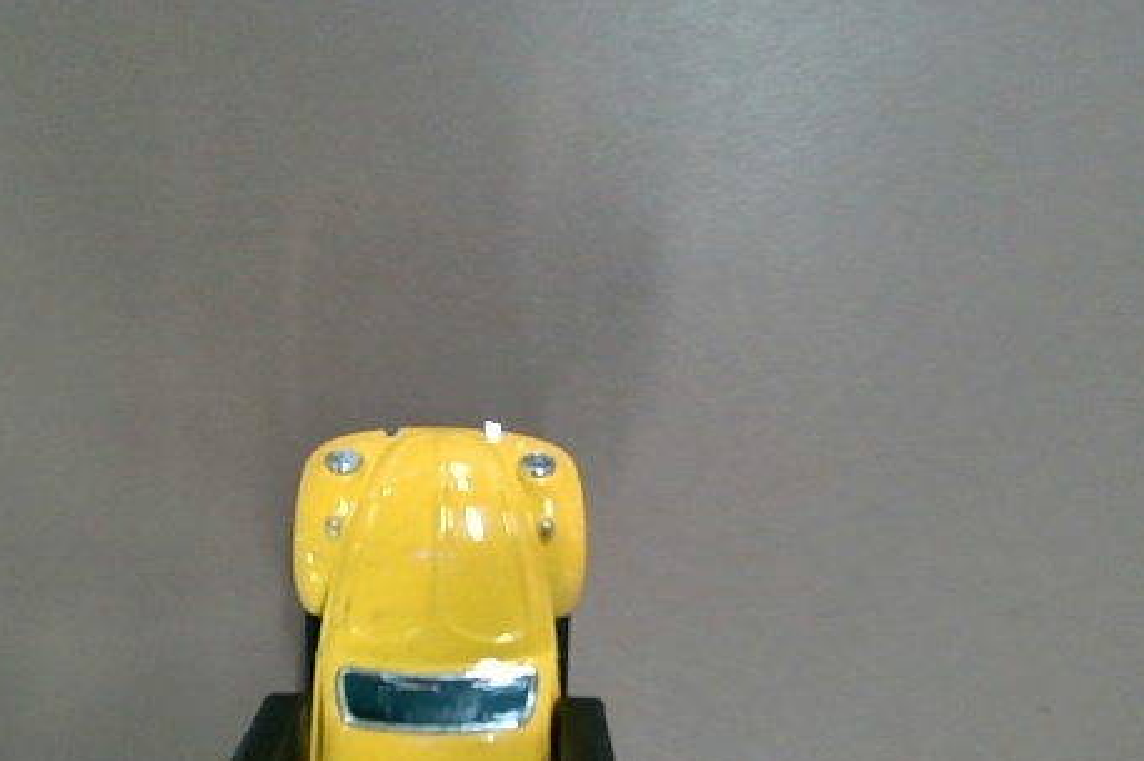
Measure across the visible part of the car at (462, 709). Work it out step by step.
Physical span ~ 3.5 cm
Opposite edges: (311, 709), (554, 709)
Span in pixels = 554 - 311 = 243 px
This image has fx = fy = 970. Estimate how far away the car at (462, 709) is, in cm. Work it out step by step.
Depth = focal length * physical span / span in pixels = 970 * 3.5 / 243 = 14.0 cm
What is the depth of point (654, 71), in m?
0.193
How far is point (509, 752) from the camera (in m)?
0.137
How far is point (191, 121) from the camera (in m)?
0.193
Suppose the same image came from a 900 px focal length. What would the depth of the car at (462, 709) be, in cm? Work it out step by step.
Depth = focal length * physical span / span in pixels = 900 * 3.5 / 243 = 13.0 cm
